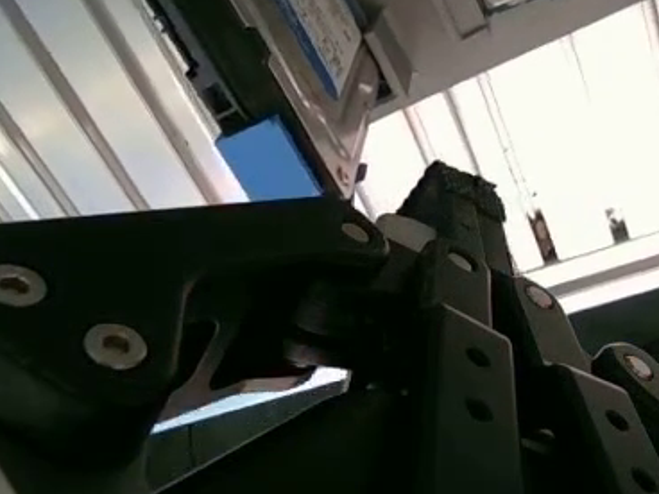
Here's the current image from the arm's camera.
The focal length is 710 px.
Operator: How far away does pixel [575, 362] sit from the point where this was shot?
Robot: 4.5 inches
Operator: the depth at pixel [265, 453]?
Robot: 3.1 inches
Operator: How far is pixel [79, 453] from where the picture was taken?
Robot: 3.0 inches
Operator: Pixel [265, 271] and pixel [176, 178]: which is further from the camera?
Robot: Pixel [176, 178]
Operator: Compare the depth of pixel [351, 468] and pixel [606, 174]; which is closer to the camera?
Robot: Pixel [351, 468]
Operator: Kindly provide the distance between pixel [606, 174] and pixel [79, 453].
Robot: 13.1 inches
